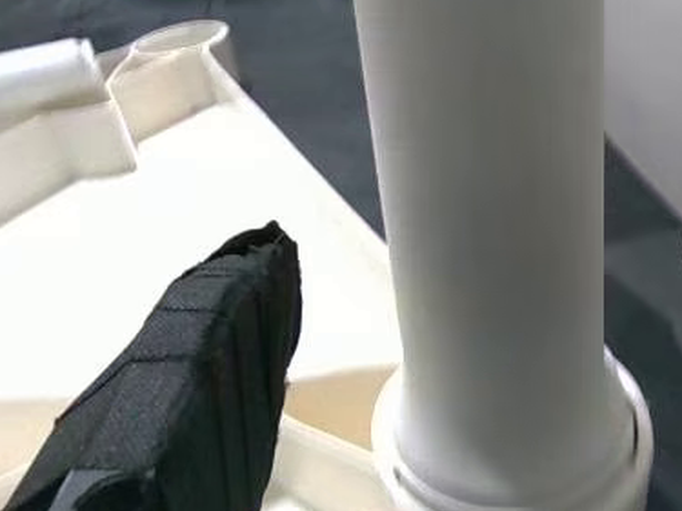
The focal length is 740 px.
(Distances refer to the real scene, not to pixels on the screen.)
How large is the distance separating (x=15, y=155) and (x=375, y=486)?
259mm

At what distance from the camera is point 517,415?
0.132 meters

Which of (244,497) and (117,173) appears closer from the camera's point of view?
(244,497)

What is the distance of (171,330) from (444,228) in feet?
0.169

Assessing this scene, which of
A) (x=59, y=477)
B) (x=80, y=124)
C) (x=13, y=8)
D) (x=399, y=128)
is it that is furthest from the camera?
(x=13, y=8)

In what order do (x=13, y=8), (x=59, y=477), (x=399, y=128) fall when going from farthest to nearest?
(x=13, y=8) → (x=399, y=128) → (x=59, y=477)

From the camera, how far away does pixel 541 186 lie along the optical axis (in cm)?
11.0

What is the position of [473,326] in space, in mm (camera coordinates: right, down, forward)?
(23, 12, 124)

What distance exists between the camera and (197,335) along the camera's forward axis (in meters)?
0.077

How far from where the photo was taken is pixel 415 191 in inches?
4.60

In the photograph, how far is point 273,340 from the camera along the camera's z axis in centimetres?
9.6

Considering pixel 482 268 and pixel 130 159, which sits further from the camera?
pixel 130 159

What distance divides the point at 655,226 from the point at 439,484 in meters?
0.180

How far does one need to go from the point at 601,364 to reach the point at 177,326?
89mm

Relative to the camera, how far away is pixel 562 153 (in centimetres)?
10.9

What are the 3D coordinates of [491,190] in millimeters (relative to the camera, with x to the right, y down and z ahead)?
(23, -10, 110)

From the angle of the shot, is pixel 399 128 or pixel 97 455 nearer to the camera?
pixel 97 455

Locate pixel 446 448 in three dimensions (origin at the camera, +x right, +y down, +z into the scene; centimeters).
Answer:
(2.0, 3.6, 14.1)

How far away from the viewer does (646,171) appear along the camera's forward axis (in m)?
0.299

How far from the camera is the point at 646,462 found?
0.485 feet

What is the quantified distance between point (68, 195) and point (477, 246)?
0.291 m

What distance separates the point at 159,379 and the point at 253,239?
36mm

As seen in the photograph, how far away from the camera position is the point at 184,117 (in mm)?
412
